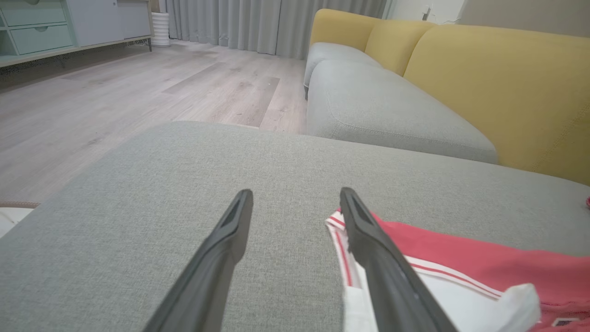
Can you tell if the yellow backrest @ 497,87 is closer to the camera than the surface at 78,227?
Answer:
Nope
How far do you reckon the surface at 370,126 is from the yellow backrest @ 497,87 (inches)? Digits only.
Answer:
21.3
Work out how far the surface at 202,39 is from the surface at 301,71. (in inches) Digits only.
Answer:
72.1
